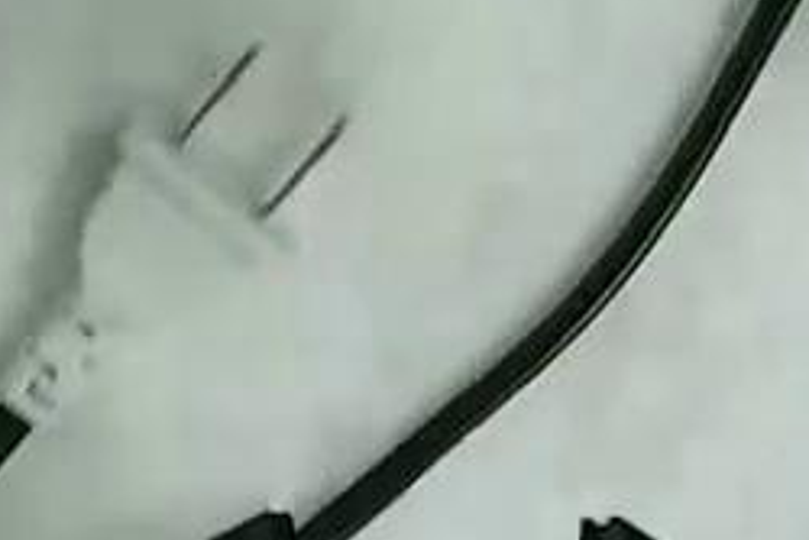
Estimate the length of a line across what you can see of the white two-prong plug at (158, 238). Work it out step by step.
Real span: about 1.8 cm
Edges: (113, 175), (205, 304)
Apparent span = sqrt((205 - 113)^2 + (304 - 175)^2) = 158 px
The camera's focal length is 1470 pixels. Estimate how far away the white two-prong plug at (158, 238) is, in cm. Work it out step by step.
Depth = focal length * real span / apparent span = 1470 * 1.8 / 158 = 16.7 cm
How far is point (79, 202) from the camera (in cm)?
17.9
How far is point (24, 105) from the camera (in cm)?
17.6
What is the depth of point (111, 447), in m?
0.19
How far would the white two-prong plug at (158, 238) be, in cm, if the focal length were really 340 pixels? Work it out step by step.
Depth = focal length * real span / apparent span = 340 * 1.8 / 158 = 3.9 cm
